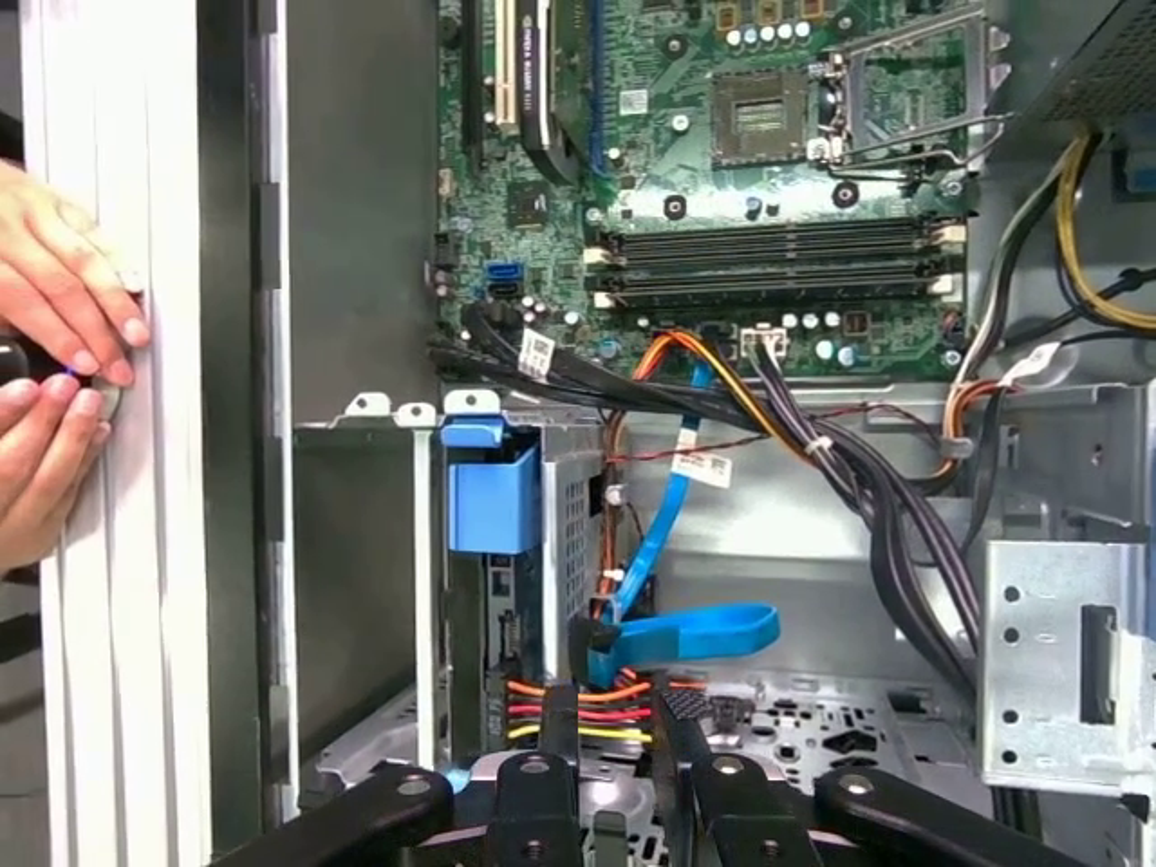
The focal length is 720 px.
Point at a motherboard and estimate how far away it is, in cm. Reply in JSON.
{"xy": [736, 172], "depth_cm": 32.8}
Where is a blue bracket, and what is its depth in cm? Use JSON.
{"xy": [745, 627], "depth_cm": 19.1}
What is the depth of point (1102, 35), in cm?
21.1
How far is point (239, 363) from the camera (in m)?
0.21
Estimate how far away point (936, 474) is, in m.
0.29
